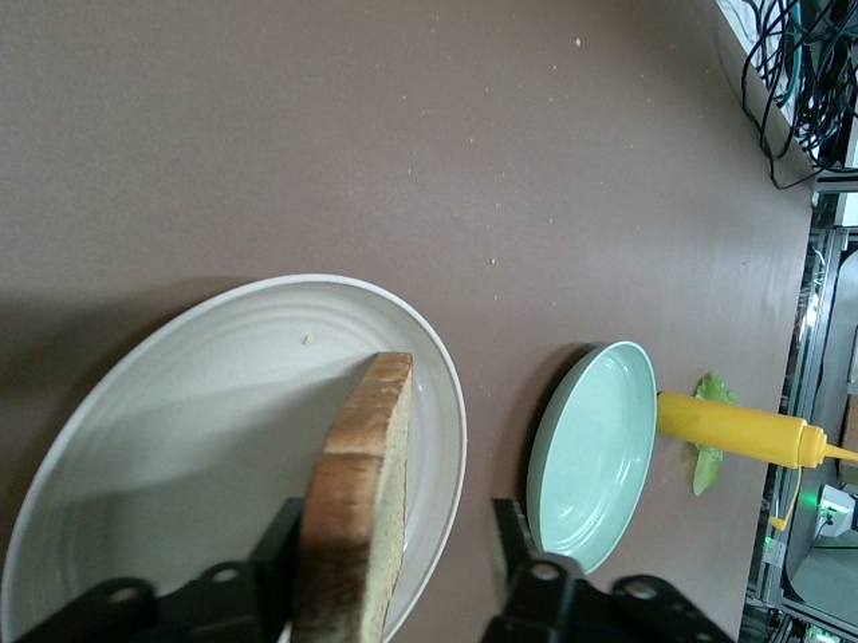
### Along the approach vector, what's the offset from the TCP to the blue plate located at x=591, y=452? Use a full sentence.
Only counting the approach direction, the blue plate located at x=591, y=452 is forward of the fingertip plane by 0.297 m.

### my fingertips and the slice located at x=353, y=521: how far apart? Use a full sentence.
Measured at the fingertips, my distance to the slice located at x=353, y=521 is 0.043 m.

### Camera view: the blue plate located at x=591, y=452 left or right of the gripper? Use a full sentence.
Compared with the jaws, the blue plate located at x=591, y=452 is off to the right.

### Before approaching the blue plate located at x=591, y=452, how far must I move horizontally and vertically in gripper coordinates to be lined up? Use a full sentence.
The gripper should go 0.152 m to the right and 0.076 m down.

